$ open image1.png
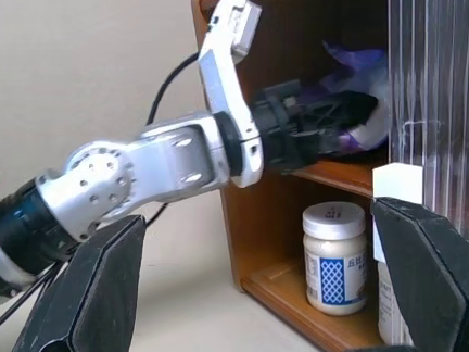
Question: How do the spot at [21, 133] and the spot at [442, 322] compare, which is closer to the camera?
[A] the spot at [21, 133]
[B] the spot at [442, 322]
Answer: B

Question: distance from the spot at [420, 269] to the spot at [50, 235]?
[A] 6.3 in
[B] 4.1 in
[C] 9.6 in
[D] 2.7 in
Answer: C

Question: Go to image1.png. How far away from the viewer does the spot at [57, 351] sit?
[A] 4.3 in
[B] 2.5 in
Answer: B

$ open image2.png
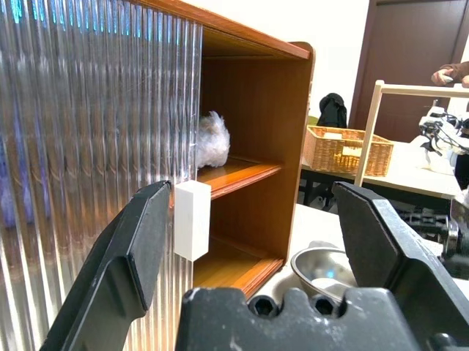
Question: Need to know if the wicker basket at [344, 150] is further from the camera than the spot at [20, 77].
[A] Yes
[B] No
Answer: A

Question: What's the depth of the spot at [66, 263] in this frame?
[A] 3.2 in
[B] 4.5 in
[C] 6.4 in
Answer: C

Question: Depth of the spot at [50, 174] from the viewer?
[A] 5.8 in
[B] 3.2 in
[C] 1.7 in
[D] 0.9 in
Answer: A

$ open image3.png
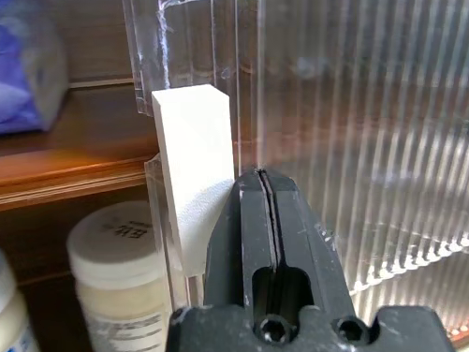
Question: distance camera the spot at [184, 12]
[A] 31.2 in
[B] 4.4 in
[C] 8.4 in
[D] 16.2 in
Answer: B

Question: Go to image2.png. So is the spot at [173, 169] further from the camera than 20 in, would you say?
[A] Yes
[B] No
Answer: B

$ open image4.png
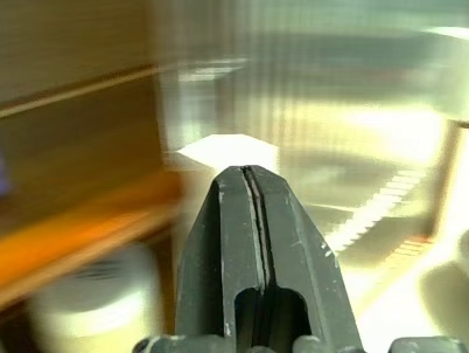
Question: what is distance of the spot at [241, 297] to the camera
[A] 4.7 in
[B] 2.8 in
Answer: B

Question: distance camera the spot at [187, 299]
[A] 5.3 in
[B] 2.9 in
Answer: B

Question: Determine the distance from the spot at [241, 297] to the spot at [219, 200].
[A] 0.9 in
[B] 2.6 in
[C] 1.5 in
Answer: A

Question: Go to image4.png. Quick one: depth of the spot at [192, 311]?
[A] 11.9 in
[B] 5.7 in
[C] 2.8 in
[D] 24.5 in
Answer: C

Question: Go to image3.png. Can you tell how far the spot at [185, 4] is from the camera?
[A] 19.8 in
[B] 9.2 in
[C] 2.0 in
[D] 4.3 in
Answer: D

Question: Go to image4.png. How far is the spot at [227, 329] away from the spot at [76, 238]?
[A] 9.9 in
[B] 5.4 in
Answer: B

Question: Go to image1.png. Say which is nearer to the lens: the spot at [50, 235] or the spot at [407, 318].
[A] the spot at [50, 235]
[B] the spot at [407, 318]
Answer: B

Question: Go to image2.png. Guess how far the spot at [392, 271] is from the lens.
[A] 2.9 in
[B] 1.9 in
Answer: A

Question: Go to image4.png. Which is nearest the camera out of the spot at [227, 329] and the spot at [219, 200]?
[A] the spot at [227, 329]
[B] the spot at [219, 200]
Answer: A

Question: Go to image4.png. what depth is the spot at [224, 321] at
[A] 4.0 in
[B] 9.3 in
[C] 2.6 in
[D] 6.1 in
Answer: C

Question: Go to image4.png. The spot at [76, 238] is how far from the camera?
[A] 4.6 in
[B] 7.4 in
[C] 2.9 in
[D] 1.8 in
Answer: B

